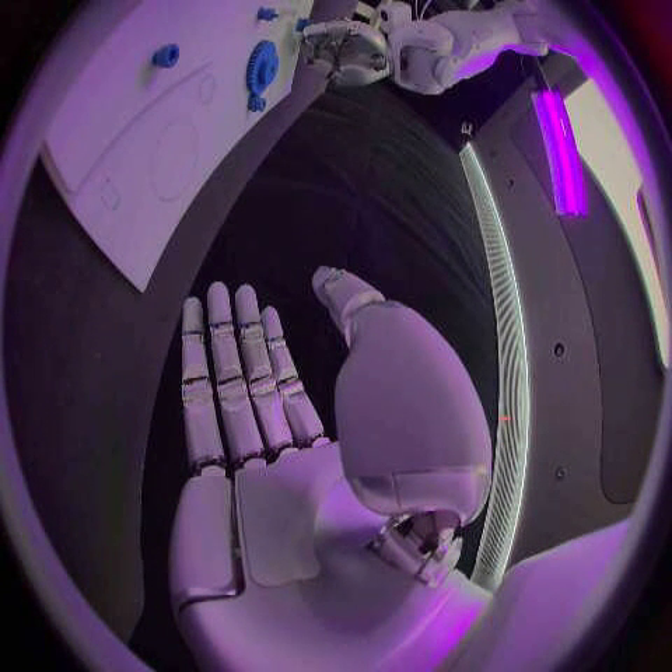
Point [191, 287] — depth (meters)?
0.241 m.

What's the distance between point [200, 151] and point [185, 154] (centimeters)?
2.5 cm.

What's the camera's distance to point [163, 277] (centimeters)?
16.0 cm.

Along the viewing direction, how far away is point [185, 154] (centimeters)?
11.7 cm.

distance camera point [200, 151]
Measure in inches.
5.3 in.

